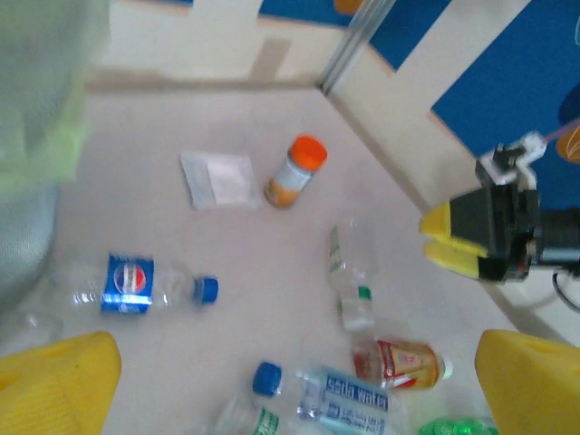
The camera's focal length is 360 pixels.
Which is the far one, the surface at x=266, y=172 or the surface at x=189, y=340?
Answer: The surface at x=266, y=172.
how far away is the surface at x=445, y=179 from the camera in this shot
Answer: Roughly 74.1 cm.
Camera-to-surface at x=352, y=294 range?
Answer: Roughly 47.3 cm.
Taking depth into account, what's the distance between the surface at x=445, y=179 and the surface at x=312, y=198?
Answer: Roughly 32.5 cm.
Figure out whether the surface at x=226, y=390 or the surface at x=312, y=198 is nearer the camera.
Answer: The surface at x=226, y=390.
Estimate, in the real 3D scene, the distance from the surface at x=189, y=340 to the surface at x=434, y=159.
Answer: Roughly 60.6 cm.
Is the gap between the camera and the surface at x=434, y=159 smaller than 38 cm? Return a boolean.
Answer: False
